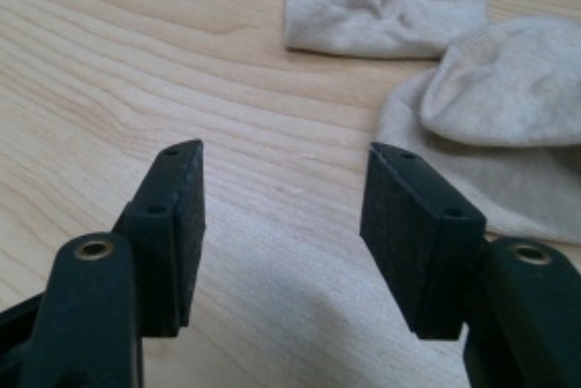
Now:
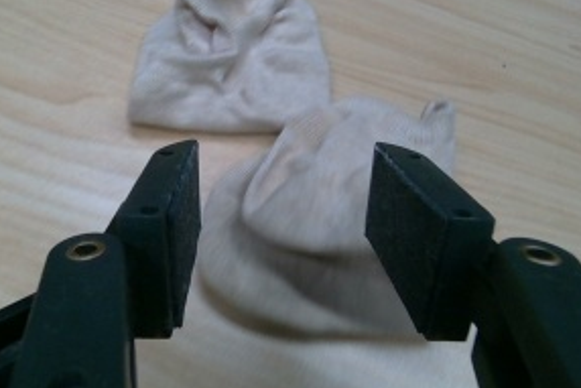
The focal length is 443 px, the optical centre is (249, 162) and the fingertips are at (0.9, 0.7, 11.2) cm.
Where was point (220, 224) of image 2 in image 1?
[399, 128]
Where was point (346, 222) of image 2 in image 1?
[542, 120]
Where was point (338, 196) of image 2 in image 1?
[526, 99]
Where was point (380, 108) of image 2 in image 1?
[557, 23]
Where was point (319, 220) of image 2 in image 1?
[512, 119]
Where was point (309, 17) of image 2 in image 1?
out of view
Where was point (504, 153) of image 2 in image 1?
out of view
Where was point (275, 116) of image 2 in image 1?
[437, 38]
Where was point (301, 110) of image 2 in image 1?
[465, 31]
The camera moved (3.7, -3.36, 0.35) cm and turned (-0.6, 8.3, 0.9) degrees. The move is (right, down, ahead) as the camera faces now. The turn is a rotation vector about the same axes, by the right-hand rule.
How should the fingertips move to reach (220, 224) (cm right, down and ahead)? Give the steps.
Match in image 1: (399, 128)
Lens distortion: small
With the camera's turn undone = (399, 128) rotated by (0.6, -8.3, -0.9) degrees = (330, 123)
Shift in x = 330 - 220 = 110 px
Pixels from centre = 330 - 249 = 81 px
Depth = (focal length * move right - pixels from centre * move ahead) / shift = (443 * 3.7 - 81 * 0.35) / 110 = (1639.1 - 28.35) / 110 = 1610.75 / 110 = 14.6 cm
Right of the camera = (x - centre x) * depth / focal length = (220 - 249) * 14.6 / 443 = -1.0 cm
Down from the camera = (y - centre y) * depth / focal length = (224 - 162) * 14.6 / 443 = 2.0 cm
Offset = (right, down, depth) - fingertips = (-1.0, 2.0, 14.6) - (0.9, 0.7, 11.2) = (-1.9, 1.3, 3.4) cm
Between the fingers? no
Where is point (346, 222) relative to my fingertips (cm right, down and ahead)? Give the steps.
Match in image 1: (542, 120)
Lens distortion: small
With the camera's turn undone = (542, 120) rotated by (0.6, -8.3, -0.9) degrees = (457, 115)
Shift in x = 457 - 346 = 111 px
Pixels from centre = 457 - 249 = 208 px
Depth = (focal length * move right - pixels from centre * move ahead) / shift = (443 * 3.7 - 208 * 0.35) / 111 = (1639.1 - 72.8) / 111 = 1566.3 / 111 = 14.1 cm
Right of the camera = (x - centre x) * depth / focal length = (346 - 249) * 14.1 / 443 = 3.1 cm
Down from the camera = (y - centre y) * depth / focal length = (222 - 162) * 14.1 / 443 = 1.9 cm
Offset = (right, down, depth) - fingertips = (3.1, 1.9, 14.1) - (0.9, 0.7, 11.2) = (2.2, 1.2, 2.9) cm
Between the fingers? no
